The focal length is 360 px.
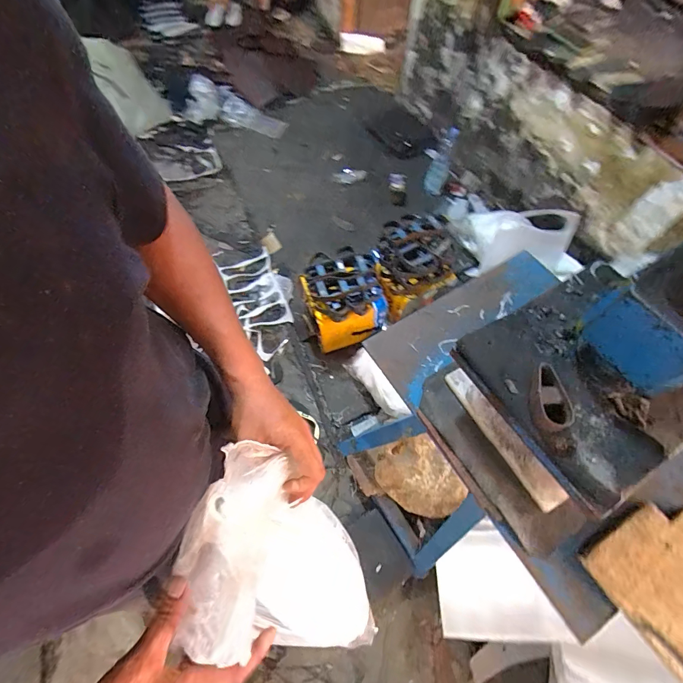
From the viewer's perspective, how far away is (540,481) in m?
0.507

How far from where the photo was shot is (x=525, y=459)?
20.39 inches

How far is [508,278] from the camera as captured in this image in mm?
691

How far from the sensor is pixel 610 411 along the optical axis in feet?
1.457

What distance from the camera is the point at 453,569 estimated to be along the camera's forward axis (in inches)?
40.48

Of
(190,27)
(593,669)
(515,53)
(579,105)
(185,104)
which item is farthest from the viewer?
(190,27)

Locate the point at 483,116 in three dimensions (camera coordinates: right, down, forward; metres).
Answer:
(0.623, -0.991, 1.594)

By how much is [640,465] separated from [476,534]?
0.750m

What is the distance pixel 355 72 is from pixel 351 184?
876 mm

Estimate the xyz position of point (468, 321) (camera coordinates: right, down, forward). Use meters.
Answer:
(0.232, -0.037, 0.661)

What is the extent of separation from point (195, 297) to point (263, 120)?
196.1 centimetres

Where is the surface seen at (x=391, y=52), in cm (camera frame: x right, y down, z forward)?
(28.6, -166.5, 208.9)

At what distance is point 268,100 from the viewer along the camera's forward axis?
203.2 cm

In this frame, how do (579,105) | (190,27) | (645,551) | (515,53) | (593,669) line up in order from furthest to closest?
(190,27) > (515,53) > (579,105) > (593,669) > (645,551)

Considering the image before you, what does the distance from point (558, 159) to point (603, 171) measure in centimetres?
18.9

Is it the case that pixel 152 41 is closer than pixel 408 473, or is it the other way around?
pixel 408 473

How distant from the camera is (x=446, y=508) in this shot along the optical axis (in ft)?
3.393

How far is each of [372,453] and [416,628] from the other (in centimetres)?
49.9

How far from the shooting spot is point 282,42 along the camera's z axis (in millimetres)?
2108

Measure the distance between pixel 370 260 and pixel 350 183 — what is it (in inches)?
30.48

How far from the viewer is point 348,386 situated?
4.509 feet

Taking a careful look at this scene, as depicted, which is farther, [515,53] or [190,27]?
[190,27]

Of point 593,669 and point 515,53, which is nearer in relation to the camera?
point 593,669
